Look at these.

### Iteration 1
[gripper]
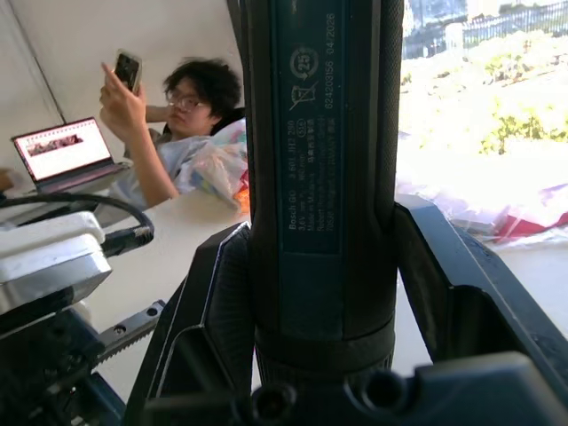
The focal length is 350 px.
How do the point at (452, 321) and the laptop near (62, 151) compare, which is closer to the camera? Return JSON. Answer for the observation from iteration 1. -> {"answer": "point at (452, 321)"}

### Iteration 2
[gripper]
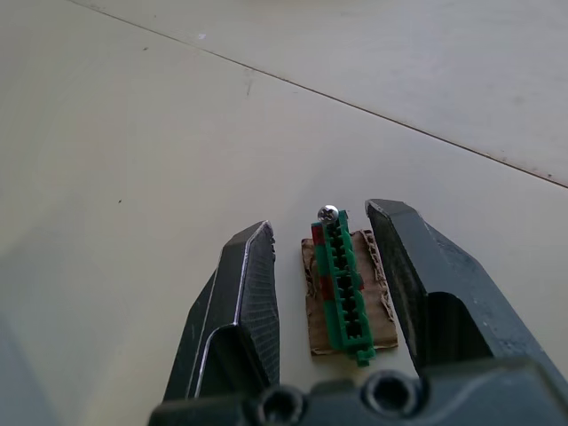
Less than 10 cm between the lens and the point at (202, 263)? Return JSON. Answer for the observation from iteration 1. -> {"answer": true}
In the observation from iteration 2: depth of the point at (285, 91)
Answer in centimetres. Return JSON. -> {"answer_cm": 16.8}
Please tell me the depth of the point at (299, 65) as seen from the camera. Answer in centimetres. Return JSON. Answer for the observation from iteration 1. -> {"answer_cm": 6.7}
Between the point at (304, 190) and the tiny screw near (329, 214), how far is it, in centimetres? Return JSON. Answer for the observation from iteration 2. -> {"answer_cm": 2.8}
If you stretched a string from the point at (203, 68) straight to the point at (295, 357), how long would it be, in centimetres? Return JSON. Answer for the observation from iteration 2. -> {"answer_cm": 15.9}
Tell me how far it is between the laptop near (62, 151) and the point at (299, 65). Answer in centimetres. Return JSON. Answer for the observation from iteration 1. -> {"answer_cm": 134.4}
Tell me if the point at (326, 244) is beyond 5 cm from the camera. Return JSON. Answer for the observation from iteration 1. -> {"answer": true}
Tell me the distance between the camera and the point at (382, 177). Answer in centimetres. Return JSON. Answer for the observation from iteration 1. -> {"answer_cm": 7.4}
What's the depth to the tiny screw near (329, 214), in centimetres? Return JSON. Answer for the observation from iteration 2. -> {"answer_cm": 11.2}
